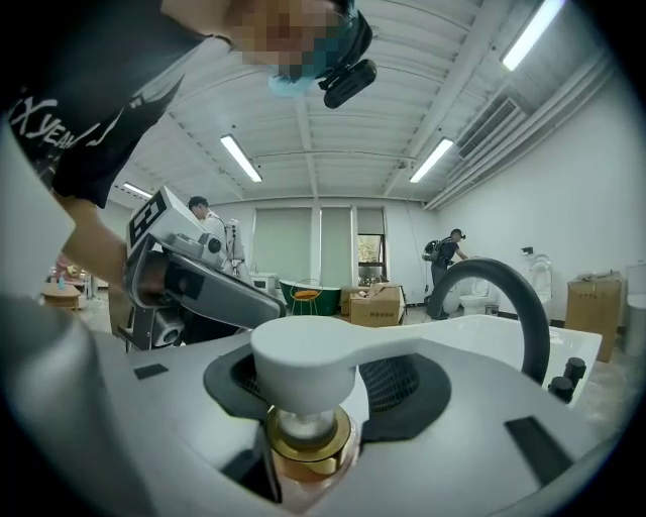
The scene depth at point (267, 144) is 2.2 metres.
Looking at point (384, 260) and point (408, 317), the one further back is point (384, 260).
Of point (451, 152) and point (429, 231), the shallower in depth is point (451, 152).
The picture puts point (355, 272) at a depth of 3.7 metres.
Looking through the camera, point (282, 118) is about 1.7 metres away.
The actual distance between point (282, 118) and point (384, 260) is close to 3.7 metres.
